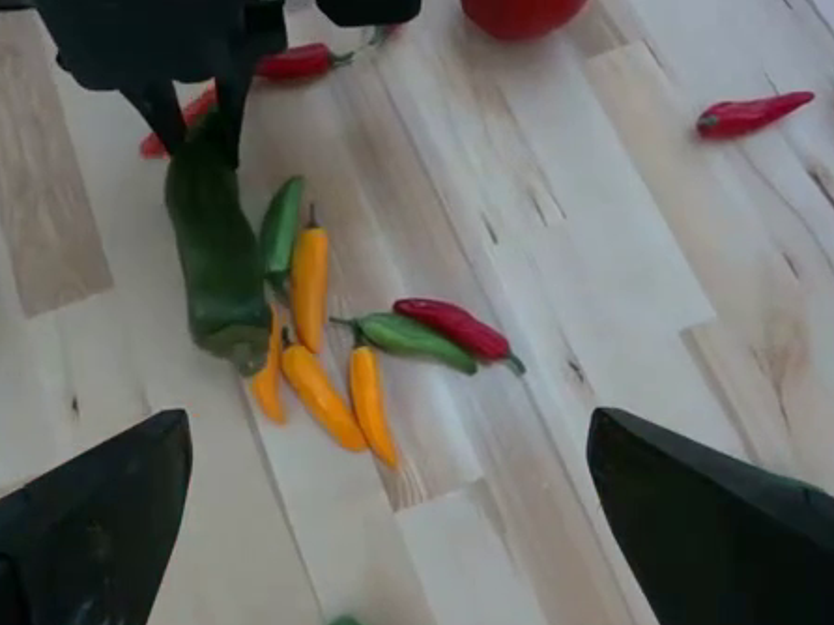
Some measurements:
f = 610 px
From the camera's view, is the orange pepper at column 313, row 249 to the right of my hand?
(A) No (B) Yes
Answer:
A
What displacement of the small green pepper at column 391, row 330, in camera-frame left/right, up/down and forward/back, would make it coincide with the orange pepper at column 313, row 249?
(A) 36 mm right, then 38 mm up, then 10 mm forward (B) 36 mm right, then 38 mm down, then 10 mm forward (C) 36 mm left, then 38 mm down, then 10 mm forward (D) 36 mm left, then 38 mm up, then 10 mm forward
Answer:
D
